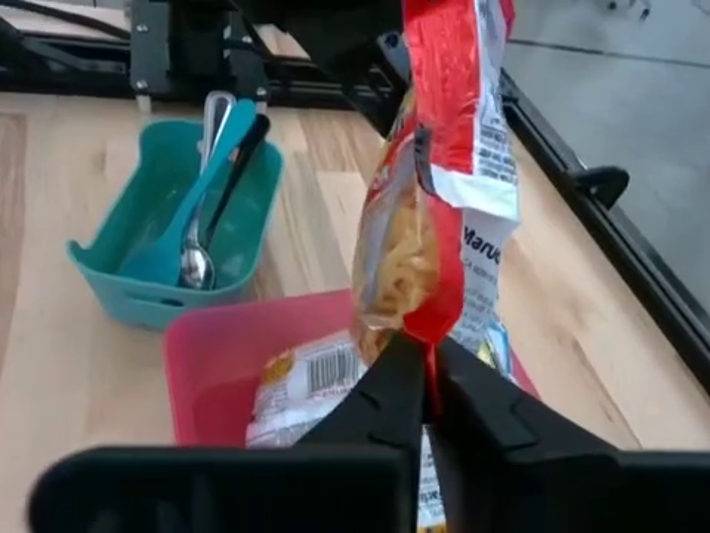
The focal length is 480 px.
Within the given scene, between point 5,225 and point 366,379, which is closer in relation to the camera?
point 366,379

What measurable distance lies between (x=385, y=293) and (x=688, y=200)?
2921 millimetres

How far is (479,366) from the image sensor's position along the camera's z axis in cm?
8.3

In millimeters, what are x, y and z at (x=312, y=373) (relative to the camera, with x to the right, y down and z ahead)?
(-22, 57, 257)

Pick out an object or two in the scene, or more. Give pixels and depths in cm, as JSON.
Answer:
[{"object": "spoon", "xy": [195, 265], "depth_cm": 32.8}]

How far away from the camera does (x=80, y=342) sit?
0.300 meters

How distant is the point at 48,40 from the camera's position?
0.469 metres

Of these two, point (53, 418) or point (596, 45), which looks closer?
point (53, 418)

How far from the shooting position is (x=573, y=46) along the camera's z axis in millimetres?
3567

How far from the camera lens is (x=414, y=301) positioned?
0.100 metres

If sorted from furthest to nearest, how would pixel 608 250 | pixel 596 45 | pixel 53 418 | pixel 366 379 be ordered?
pixel 596 45 > pixel 608 250 > pixel 53 418 > pixel 366 379

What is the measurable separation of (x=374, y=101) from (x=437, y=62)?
0.115 m

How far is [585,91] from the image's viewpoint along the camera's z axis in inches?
120.03

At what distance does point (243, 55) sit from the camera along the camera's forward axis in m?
0.501

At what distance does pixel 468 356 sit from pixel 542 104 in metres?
3.062

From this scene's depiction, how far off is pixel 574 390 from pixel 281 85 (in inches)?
16.11

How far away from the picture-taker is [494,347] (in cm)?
25.7

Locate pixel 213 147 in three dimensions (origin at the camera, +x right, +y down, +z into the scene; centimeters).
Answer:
(-10.2, -8.6, 35.5)
